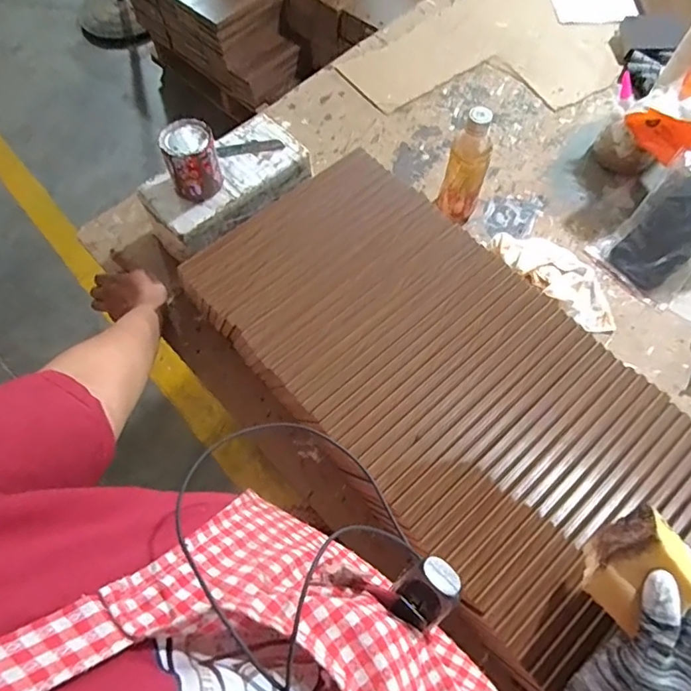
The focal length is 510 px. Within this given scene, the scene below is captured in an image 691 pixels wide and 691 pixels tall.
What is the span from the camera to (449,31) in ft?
3.095

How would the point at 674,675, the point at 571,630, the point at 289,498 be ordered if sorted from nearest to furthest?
the point at 674,675
the point at 571,630
the point at 289,498

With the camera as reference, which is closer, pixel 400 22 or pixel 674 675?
pixel 674 675

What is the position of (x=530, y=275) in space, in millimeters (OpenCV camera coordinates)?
(256, -97, 699)

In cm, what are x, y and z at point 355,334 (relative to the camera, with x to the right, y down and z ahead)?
(1.1, -1.2, 56.5)

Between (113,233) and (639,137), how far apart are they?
2.698 ft

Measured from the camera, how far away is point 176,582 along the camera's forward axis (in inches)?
8.55

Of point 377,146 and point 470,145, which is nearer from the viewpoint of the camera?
point 470,145

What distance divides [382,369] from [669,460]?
29.9 cm

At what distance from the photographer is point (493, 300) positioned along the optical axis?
1.926ft

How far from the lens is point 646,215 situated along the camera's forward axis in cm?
72.6

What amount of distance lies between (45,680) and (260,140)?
0.688 metres

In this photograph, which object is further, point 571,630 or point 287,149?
point 287,149

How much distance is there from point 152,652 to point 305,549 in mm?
97

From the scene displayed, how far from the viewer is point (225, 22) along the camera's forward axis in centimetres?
182.8

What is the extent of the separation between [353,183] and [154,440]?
1140 mm

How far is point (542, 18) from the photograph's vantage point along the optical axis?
0.968m

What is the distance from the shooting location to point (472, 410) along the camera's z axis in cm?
52.8

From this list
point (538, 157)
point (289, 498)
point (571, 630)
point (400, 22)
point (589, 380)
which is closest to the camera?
point (571, 630)

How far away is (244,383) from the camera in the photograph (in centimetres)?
65.9

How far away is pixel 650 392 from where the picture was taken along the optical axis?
1.762 ft

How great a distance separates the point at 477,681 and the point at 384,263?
0.440m

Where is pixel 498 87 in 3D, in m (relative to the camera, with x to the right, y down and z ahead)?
(0.271, -0.459, 0.899)
